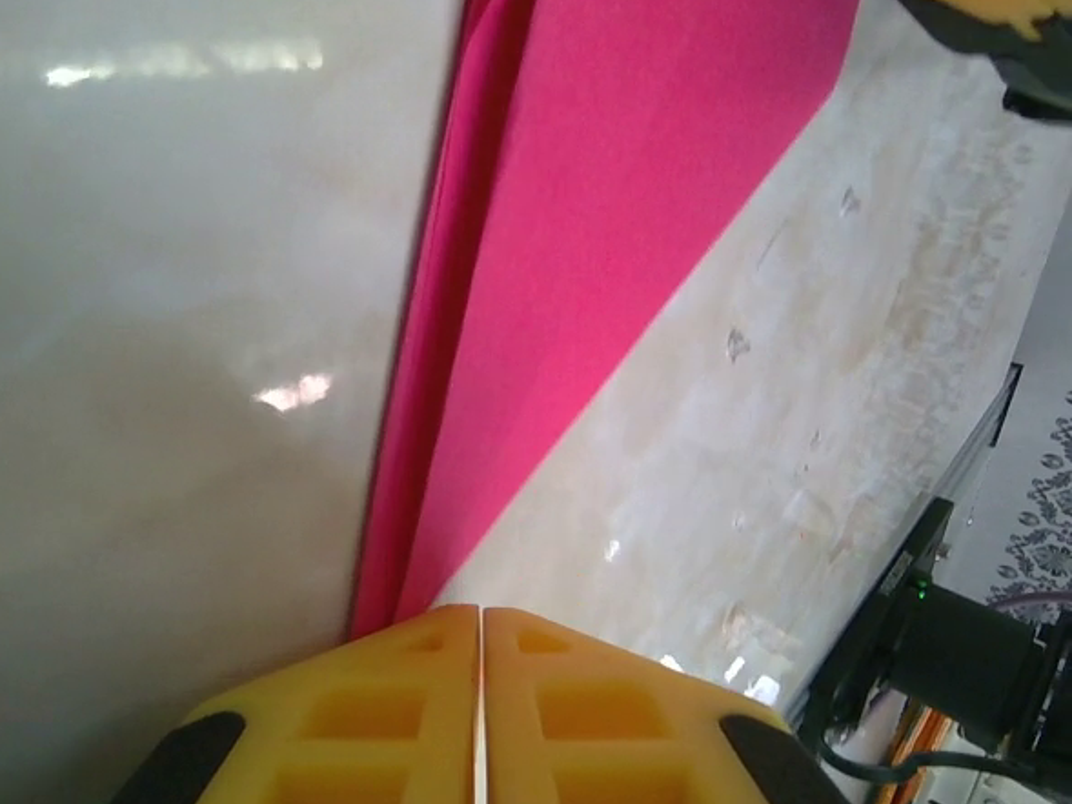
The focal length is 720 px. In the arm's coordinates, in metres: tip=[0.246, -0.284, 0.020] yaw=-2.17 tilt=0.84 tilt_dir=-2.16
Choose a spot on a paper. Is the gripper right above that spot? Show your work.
Paper: at (636, 173)
Spot straight below the gripper: (445, 614)
Gap right in the image ≈ 0.036 m
Gap up in the image ≈ 0.055 m
Image right, in the arm's axes = (cos(yaw), sin(yaw)) = (cos(-2.17), sin(-2.17)) = (-0.564, -0.826)
Image up, in the arm's axes = (-sin(yaw), cos(yaw)) = (0.826, -0.564)
Move = gap right × image right + gap up × image up = 0.036 × (-0.564, -0.826) + 0.055 × (0.826, -0.564) = (0.025, -0.061) m
Goal = tip + move = (0.246, -0.284) + (0.025, -0.061) = (0.271, -0.345) m
Length of the move = √(0.025² + (-0.061)²) = 0.066 m
Lined up (within 0.02 m)? 0.066 ≥ 0.02, so no
